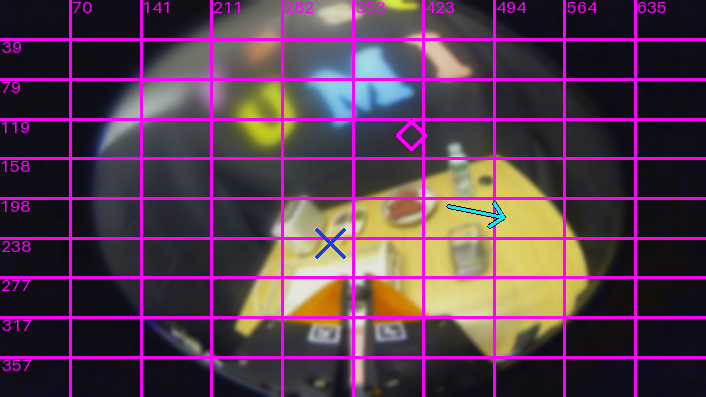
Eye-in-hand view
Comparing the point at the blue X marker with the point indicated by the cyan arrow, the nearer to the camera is the point indicated by the cyan arrow.
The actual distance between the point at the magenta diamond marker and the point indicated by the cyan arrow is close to 48 cm.
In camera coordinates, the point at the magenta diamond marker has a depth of 64 cm.
